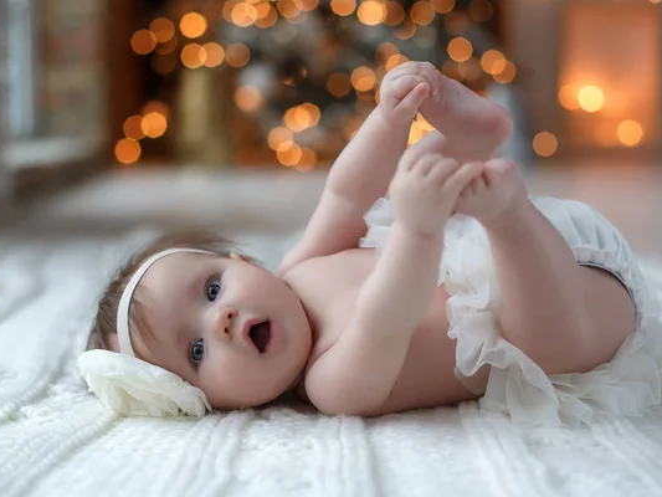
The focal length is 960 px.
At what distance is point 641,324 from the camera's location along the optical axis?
0.88 metres

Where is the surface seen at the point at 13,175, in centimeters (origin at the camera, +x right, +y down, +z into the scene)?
(-90, -21, 272)

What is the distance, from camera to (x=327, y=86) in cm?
433

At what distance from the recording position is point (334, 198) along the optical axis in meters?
1.01

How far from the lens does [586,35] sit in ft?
15.2

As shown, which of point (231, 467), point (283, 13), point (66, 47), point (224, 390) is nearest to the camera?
point (231, 467)

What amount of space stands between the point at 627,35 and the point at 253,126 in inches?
72.8

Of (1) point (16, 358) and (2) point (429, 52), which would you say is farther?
(2) point (429, 52)

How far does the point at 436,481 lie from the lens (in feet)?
2.06

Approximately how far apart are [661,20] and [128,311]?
429 cm

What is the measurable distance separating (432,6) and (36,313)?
3456 mm

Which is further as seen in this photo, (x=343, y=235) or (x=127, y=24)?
(x=127, y=24)

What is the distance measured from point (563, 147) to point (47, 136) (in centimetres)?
250

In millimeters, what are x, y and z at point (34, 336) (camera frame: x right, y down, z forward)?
(-344, 102, 1113)

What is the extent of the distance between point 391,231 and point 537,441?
192 mm

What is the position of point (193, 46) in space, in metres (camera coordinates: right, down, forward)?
(-0.63, -0.92, 4.36)

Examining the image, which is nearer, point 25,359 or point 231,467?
point 231,467

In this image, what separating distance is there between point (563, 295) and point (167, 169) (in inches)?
140

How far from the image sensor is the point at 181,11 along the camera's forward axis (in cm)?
438

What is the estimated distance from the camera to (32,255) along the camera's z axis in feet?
5.78

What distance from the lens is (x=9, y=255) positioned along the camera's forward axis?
5.72 ft

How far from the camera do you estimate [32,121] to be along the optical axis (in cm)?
338

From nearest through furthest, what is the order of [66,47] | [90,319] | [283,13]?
[90,319], [66,47], [283,13]
